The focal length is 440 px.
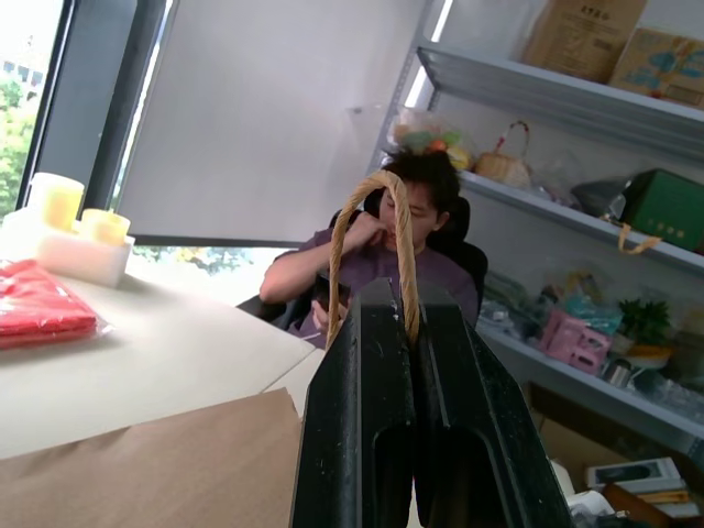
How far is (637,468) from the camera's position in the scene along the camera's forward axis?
46.80 inches

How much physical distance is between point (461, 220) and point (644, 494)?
0.868 m

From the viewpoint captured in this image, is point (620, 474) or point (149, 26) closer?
point (149, 26)

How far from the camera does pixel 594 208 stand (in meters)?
1.349

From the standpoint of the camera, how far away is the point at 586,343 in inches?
52.63

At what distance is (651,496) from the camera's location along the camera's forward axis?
1122 millimetres

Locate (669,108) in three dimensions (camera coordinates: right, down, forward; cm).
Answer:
(87.3, -43.3, 117.7)

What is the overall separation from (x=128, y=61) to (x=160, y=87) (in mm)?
76

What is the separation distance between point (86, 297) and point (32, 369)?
0.578 feet

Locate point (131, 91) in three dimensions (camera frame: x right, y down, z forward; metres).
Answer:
(-0.446, -0.352, 0.871)

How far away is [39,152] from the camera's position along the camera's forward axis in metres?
0.891

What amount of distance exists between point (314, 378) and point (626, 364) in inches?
62.59

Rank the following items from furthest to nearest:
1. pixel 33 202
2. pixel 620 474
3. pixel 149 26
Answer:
pixel 620 474 > pixel 149 26 > pixel 33 202

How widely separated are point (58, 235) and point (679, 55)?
160.1cm

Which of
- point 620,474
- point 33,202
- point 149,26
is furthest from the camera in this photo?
point 620,474

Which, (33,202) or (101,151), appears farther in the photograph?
(101,151)

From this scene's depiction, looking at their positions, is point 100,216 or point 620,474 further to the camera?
point 620,474

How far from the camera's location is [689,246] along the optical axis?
48.67 inches

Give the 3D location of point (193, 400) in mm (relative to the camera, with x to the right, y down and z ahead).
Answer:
(-155, 133, 424)

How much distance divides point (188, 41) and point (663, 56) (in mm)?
1315

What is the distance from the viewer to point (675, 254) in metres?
1.225

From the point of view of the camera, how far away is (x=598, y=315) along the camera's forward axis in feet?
4.403

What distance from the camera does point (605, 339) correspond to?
4.365 feet
